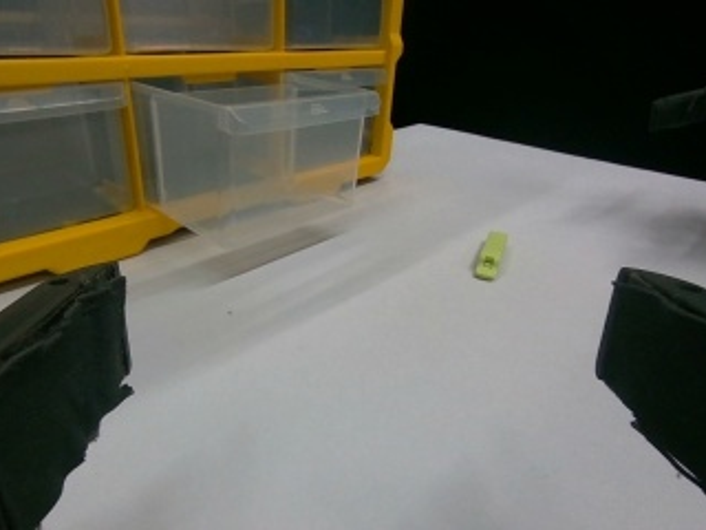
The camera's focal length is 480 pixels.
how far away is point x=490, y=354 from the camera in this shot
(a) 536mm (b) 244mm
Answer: b
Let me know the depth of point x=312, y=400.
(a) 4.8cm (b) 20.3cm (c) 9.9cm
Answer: b
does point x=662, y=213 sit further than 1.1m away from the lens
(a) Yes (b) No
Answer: b
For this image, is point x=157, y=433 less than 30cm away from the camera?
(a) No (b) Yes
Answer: b
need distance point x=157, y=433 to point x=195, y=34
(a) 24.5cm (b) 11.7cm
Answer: a
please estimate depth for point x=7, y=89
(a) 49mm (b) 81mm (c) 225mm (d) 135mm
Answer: c
